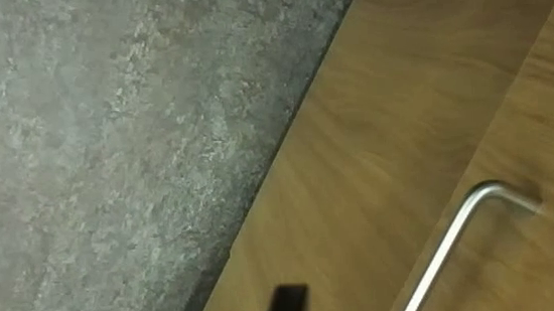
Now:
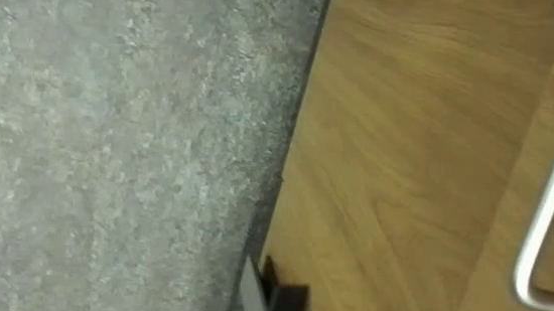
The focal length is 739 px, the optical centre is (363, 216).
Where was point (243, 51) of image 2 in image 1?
[216, 134]
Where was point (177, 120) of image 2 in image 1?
[144, 184]
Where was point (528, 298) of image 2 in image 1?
out of view
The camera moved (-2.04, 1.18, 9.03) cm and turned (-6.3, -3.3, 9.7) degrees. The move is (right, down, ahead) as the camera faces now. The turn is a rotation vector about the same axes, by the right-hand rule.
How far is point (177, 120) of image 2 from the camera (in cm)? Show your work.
In image 1: (144, 184)
Lens distortion: small
With the camera's turn undone = (144, 184) rotated by (6.3, 3.3, -9.7) degrees = (179, 137)
Shift in y = 137 − 120 = 17 px
Pixels from centre = 137 − 216 = -79 px
Depth = (focal length × move down − pixels from centre × move ahead) ÷ shift = (739 × 1.18 − (-79) × 9.03) ÷ 17 = (872.02 − (-713.37)) ÷ 17 = 1585.39 ÷ 17 = 93.3 cm
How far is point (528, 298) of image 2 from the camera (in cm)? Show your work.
In image 1: out of view, so can't triangulate
Depth by eye ≈ 26.4 cm
